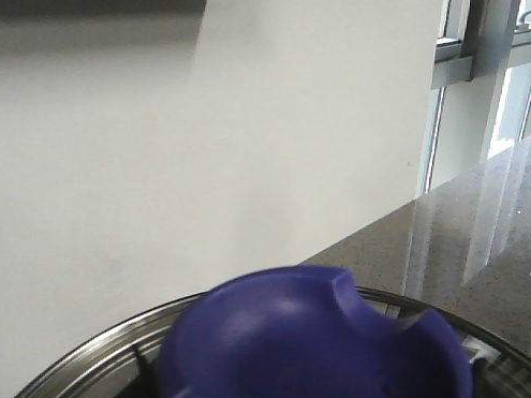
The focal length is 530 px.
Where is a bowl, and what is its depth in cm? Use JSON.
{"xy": [314, 396], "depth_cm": 11.0}
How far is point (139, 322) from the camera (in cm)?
18.6
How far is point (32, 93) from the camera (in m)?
0.335
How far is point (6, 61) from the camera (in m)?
0.319
